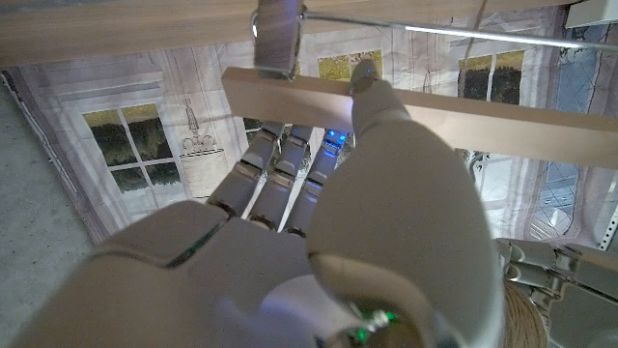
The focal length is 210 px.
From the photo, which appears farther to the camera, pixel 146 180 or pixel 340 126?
pixel 146 180

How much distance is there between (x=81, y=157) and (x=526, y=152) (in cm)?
80.0

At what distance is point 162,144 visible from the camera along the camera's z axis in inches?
20.76

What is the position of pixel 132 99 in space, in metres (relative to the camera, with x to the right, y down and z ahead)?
(-0.411, -0.174, 0.488)

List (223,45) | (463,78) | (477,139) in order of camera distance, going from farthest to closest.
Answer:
(463,78)
(223,45)
(477,139)

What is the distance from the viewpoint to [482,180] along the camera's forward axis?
1.984 ft

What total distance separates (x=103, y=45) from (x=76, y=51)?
6.5 cm

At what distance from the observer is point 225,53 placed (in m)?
0.47

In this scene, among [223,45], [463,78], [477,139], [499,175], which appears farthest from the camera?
[499,175]

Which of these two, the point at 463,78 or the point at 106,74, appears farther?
the point at 463,78

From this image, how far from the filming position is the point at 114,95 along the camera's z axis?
1.582ft

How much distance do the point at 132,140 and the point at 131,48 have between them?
19.9 cm

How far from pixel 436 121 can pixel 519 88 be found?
0.64 meters

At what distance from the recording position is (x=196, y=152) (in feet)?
1.76

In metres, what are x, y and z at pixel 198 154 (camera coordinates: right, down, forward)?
(-0.288, -0.064, 0.539)

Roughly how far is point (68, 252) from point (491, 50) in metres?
1.19

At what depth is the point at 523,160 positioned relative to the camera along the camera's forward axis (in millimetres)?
591

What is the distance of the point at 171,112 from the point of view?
0.50m

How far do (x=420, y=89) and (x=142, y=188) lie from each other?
746 mm

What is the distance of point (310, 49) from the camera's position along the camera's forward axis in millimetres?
480

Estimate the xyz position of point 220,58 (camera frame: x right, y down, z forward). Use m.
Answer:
(-0.204, -0.251, 0.473)

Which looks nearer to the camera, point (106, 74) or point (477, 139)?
point (477, 139)

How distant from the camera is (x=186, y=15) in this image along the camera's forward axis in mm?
294
